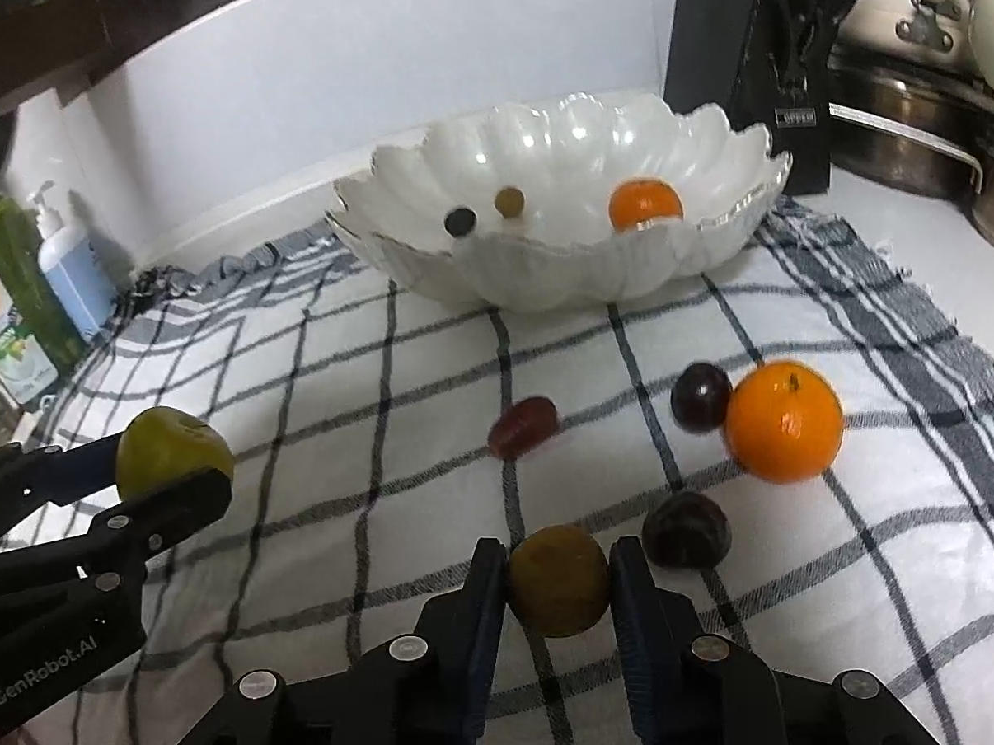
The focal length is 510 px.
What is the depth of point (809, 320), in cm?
24.4
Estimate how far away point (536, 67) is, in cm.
39.8
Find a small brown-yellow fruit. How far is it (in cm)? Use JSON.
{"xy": [559, 578], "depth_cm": 10.5}
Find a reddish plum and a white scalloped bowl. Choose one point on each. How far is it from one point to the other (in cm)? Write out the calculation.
Reddish plum: at (523, 426), depth ≈ 20.1 cm
White scalloped bowl: at (468, 278), depth ≈ 21.8 cm
Difference in the image plane ≈ 7.0 cm
Depth difference = 21.8 − 20.1 = 1.7 cm
Total distance = √(difference in the image plane² + depth difference²) = √(7.0² + 1.7²) = 7.2 cm
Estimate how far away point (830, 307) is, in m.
0.247
